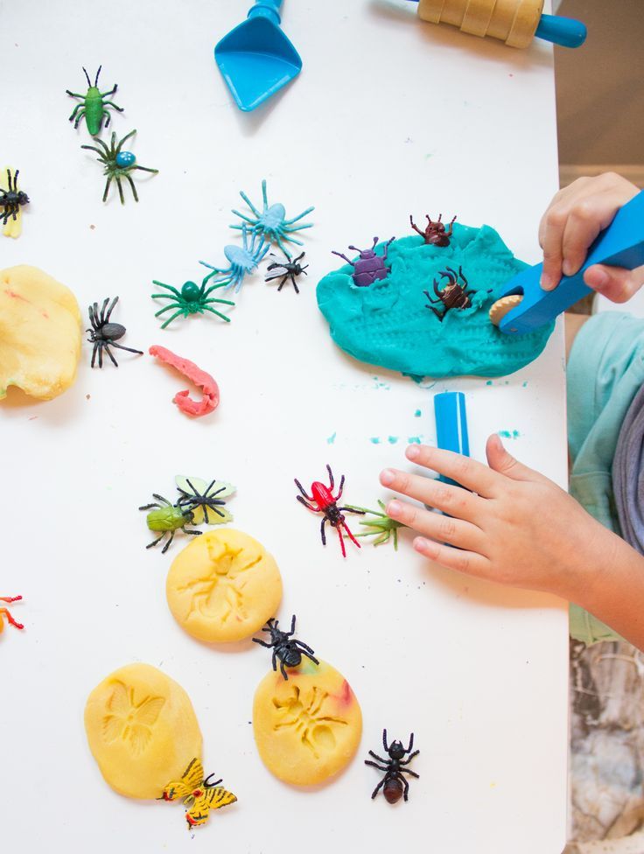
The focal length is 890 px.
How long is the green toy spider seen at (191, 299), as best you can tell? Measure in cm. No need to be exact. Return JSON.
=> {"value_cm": 5}
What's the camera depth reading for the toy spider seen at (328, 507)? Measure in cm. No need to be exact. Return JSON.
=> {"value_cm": 50}
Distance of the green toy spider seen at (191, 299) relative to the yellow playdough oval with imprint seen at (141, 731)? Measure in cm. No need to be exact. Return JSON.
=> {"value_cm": 24}
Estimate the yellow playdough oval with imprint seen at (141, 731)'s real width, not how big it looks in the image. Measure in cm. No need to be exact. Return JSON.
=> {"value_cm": 6}
